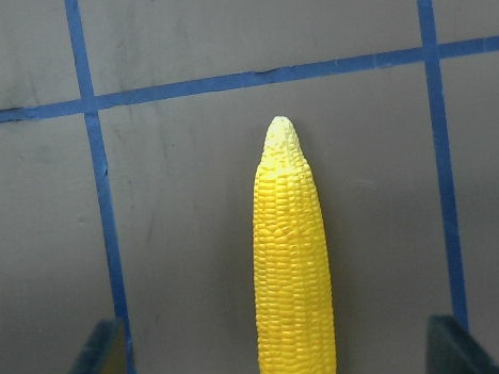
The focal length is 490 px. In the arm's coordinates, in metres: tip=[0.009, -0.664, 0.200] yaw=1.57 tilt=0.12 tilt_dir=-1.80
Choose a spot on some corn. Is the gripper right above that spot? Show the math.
Corn: at (292, 291)
Going straight down, the gripper lands at: (280, 226)
Offset right in the image ~ 0.007 m
Offset up in the image ~ -0.039 m
Image right, in the arm's axes = (cos(yaw), sin(yaw)) = (cos(1.57), sin(1.57)) = (0.001, 1.000)
Image up, in the arm's axes = (-sin(yaw), cos(yaw)) = (-1.000, 0.001)
Move = offset right * image right + offset up * image up = 0.007 * (0.001, 1.000) + (-0.039) * (-1.000, 0.001) = (0.039, 0.007) m
Goal = tip + move = (0.009, -0.664) + (0.039, 0.007) = (0.048, -0.657) m
Length of the move = sqrt(0.039**2 + 0.007**2) = 0.040 m
Lined up (within 0.02 m)? 0.040 >= 0.02, so no
